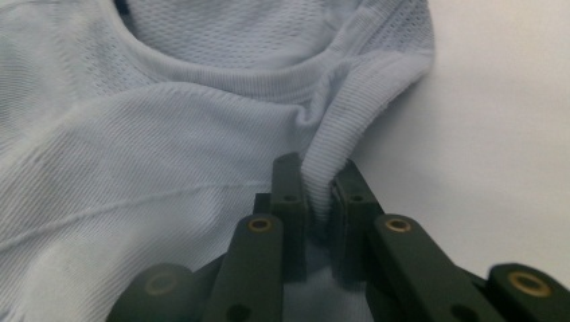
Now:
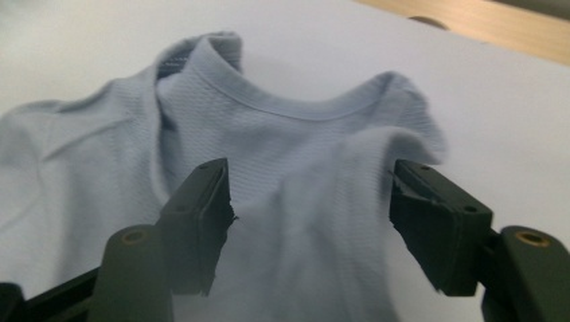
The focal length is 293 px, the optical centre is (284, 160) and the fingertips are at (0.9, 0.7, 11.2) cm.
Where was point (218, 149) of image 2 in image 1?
[175, 17]
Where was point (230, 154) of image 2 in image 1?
[191, 23]
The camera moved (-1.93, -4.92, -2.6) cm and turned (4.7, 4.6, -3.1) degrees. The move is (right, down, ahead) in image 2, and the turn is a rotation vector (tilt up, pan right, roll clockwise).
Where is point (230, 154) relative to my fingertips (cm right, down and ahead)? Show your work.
Same point in image 1: (191, 23)
Lens distortion: small
Without the rotation = (191, 23) rotated by (-4.7, -4.6, 3.1) degrees = (175, 43)
Parallax in y = 43 - 154 = -111 px
Pixels from centre = 43 - 160 = -117 px
Depth = (focal length · move down - pixels from centre · move ahead) / parallax = (293 · (-4.92) - (-117) · (-2.6)) / (-111) = (-1441.56 - 304.2) / (-111) = -1745.76 / (-111) = 15.7 cm
Right of the camera = (x - centre x) · depth / focal length = (230 - 284) · 15.7 / 293 = -2.9 cm
Down from the camera = (y - centre y) · depth / focal length = (154 - 160) · 15.7 / 293 = -0.3 cm
Offset = (right, down, depth) - fingertips = (-2.9, -0.3, 15.7) - (0.9, 0.7, 11.2) = (-3.8, -1.0, 4.5) cm
Between the fingers? no
